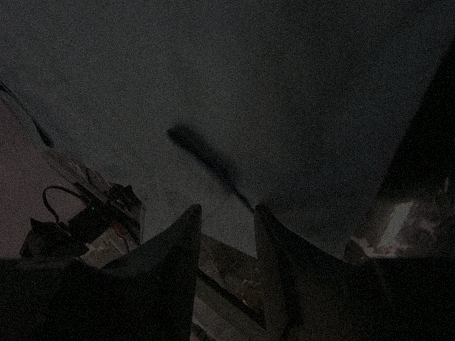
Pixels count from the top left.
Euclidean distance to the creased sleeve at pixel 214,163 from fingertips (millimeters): 27
